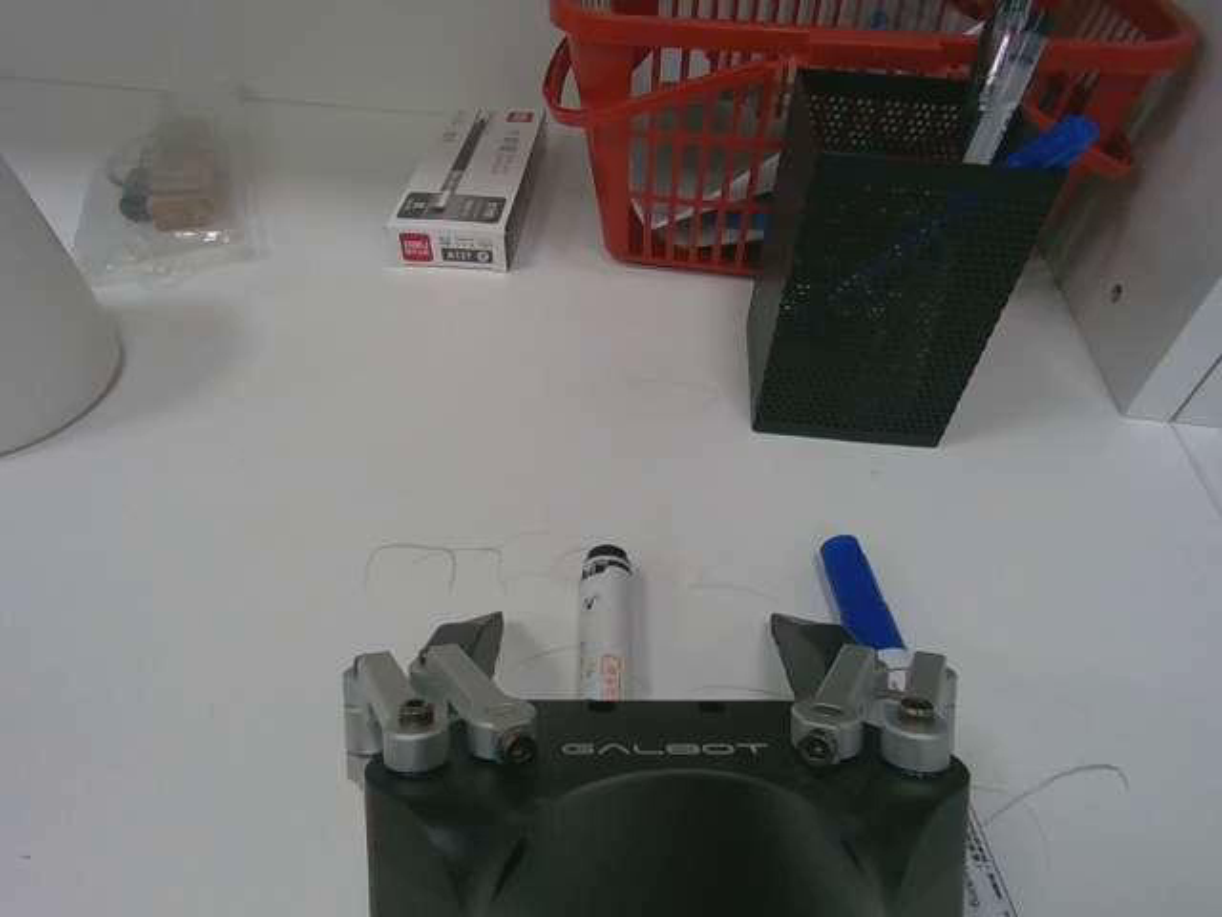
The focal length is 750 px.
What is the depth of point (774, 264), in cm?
26.7
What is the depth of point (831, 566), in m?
0.234
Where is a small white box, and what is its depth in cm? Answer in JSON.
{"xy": [468, 191], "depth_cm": 37.4}
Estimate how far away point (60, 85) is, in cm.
51.9
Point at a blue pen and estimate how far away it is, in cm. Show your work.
Location: (860, 595)
Edges: (834, 607), (879, 587)
Span in the image = √((879 - 834)² + (607 - 587)²) = 49 px
Actual span ≈ 1.5 cm
Depth = focal length × actual span / span in the image = 750 × 1.5 / 49 = 23.0 cm
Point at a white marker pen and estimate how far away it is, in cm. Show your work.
Location: (606, 627)
Edges: (579, 622), (638, 622)
Span in the image = 638 - 579 = 59 px
Actual span ≈ 1.7 cm
Depth = focal length × actual span / span in the image = 750 × 1.7 / 59 = 21.6 cm
